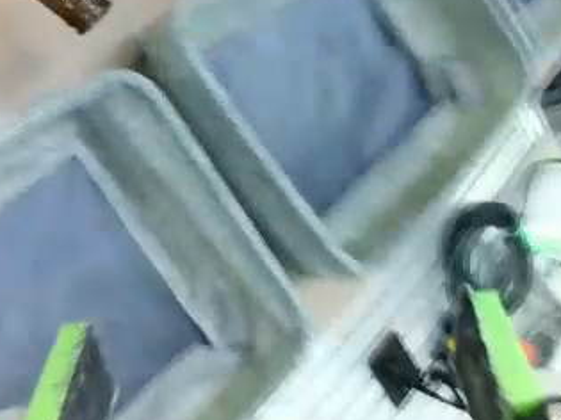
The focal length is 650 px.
Pick the farther one: the spot at pixel [301, 187] or the spot at pixel [556, 273]. Answer in a sentence.
The farther one is the spot at pixel [556, 273].
which is deeper the spot at pixel [243, 80] or the spot at pixel [250, 248]
Answer in a sentence.
The spot at pixel [243, 80] is farther.
How far back from the lens is the spot at pixel [405, 246]? Answer in a sentence.
That's 17 inches.
